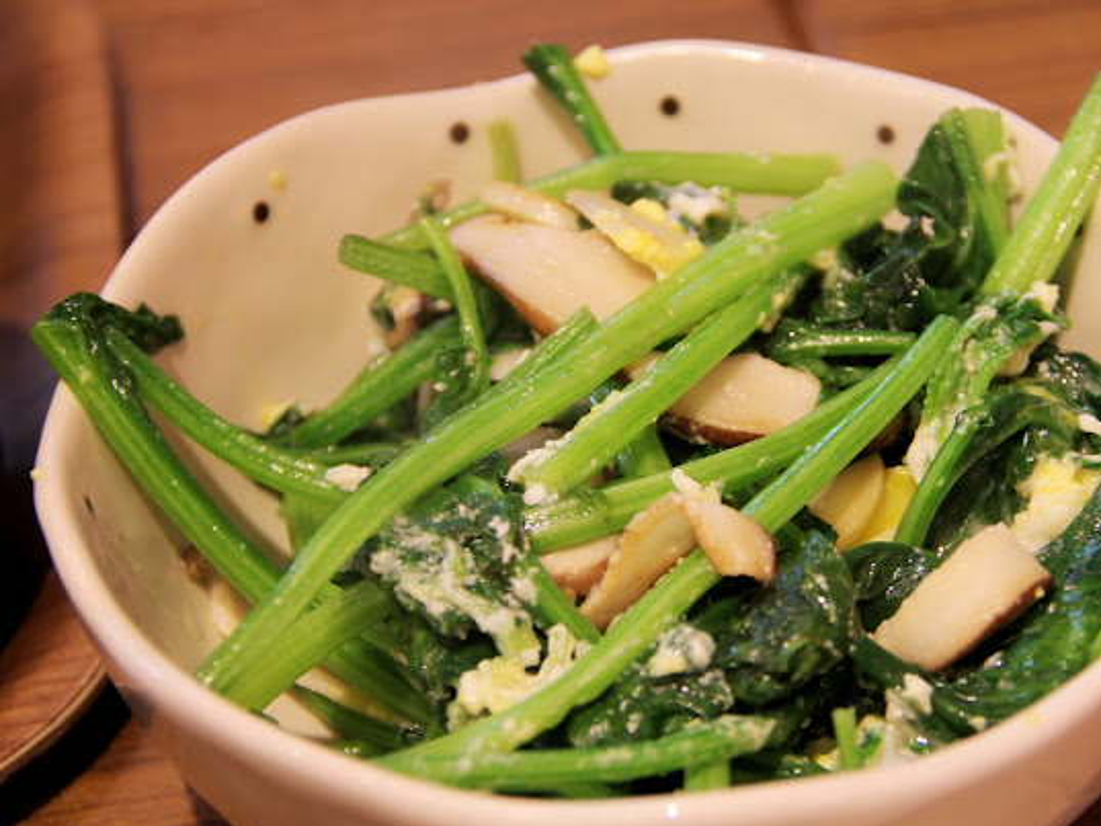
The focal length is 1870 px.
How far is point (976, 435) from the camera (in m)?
0.20
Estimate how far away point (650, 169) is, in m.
0.24
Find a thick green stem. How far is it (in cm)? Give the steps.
Location: (560, 384)
Edge pixels: (210, 661), (886, 169)
Size in the image = √((886 − 210)² + (661 − 169)²) = 836 px
True size ≈ 9.0 cm
Distance from the camera = focal length × true size / size in the image = 1870 × 9.0 / 836 = 20.1 cm
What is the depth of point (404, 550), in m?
0.19
